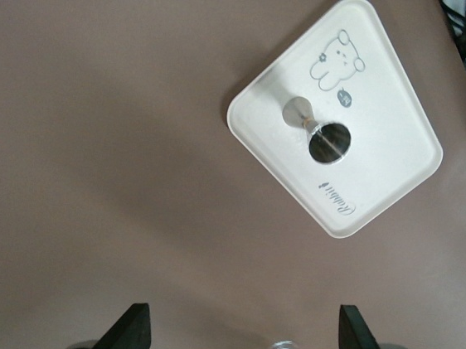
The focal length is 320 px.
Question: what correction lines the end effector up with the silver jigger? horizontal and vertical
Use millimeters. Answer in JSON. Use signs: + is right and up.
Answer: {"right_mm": 78, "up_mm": 113}

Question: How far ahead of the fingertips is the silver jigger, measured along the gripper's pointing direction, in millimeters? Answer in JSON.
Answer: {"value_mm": 181}

